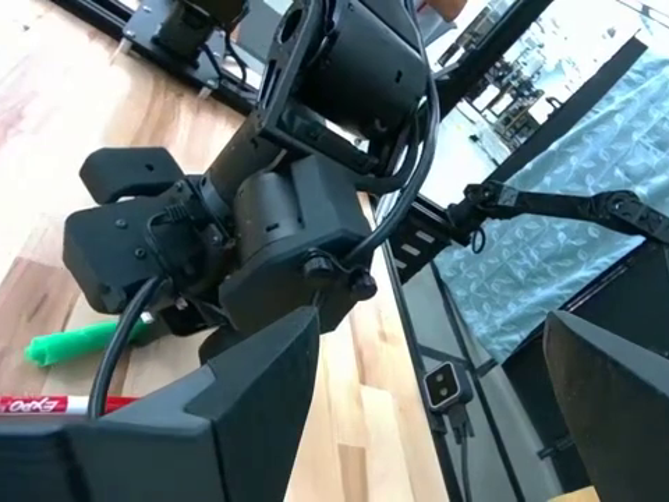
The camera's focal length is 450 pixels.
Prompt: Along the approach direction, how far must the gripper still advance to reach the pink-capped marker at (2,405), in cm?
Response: 11.2 cm.

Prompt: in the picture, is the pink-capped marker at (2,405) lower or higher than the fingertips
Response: Lower.

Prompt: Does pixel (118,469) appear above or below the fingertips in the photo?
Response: Below.

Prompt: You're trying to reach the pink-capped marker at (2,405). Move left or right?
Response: Left.

